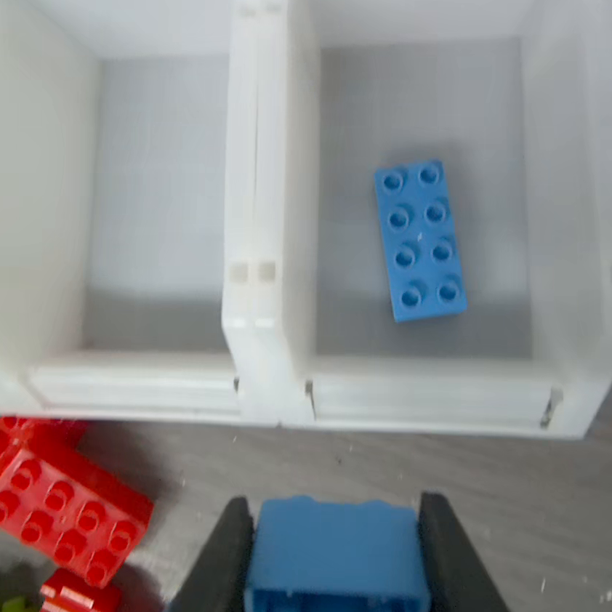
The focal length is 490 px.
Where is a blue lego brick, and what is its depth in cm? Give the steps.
Position in the image: (336, 602)
Opposite edges: (246, 585), (427, 585)
Apparent span = 427 − 246 = 181 px
Actual span ≈ 2.7 cm
Distance from the camera = focal length × actual span / apparent span = 490 × 2.7 / 181 = 7.3 cm
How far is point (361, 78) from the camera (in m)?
0.242
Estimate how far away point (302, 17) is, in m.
0.191
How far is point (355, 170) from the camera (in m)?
0.236
